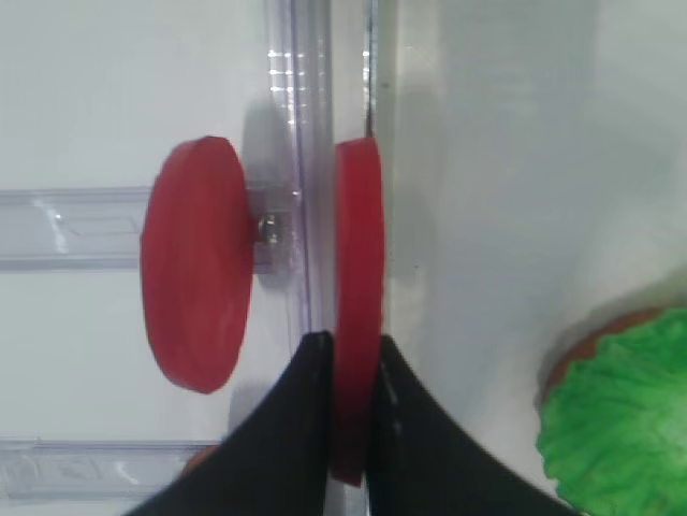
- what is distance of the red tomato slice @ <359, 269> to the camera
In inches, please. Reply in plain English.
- In camera coordinates, the red tomato slice @ <359, 269> has a depth of 3 in.
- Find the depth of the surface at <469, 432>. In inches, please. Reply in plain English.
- From where the picture was taken, the surface at <469, 432> is about 10 in away.
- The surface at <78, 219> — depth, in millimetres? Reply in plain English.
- The surface at <78, 219> sits 216 mm from the camera.
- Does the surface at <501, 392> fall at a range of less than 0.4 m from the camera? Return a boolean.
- true
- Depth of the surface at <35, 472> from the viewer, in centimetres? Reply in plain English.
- From where the picture was taken, the surface at <35, 472> is about 27 cm away.
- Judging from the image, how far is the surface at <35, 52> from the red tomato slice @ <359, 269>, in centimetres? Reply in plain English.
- Measured point to point, the surface at <35, 52> and the red tomato slice @ <359, 269> are 17 cm apart.
